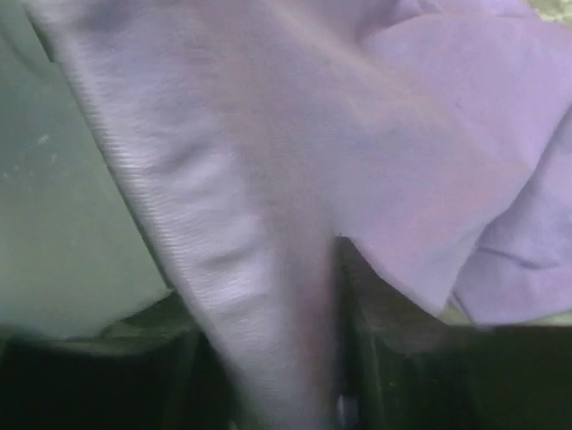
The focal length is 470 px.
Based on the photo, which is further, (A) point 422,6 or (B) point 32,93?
(B) point 32,93

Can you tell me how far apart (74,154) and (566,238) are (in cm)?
40.3

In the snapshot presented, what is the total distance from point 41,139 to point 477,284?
1.264ft

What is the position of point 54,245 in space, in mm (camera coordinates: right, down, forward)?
(-200, 26, 414)

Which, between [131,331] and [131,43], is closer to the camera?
[131,331]

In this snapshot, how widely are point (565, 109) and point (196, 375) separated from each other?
31.5cm

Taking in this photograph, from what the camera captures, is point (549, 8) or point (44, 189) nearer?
point (549, 8)

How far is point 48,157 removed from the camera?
0.416m

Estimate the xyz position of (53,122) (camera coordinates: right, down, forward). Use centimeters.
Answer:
(-20.5, -8.2, 41.6)

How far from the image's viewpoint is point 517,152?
28.1cm

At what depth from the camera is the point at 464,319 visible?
1.120 feet

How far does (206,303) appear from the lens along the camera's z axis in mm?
91

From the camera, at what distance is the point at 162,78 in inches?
4.01

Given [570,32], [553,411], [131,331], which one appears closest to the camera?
[553,411]

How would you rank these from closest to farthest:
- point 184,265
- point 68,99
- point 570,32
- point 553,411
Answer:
point 553,411 < point 184,265 < point 570,32 < point 68,99

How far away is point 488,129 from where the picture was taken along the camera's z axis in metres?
0.280

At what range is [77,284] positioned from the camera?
0.409 metres

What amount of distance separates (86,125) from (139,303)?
16.0 cm

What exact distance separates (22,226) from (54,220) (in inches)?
1.26

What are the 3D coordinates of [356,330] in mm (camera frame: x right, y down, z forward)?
(12, 19, 76)

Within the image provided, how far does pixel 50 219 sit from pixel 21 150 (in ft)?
0.224

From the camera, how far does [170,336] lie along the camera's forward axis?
7.1cm

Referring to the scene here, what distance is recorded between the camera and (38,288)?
41.7 centimetres
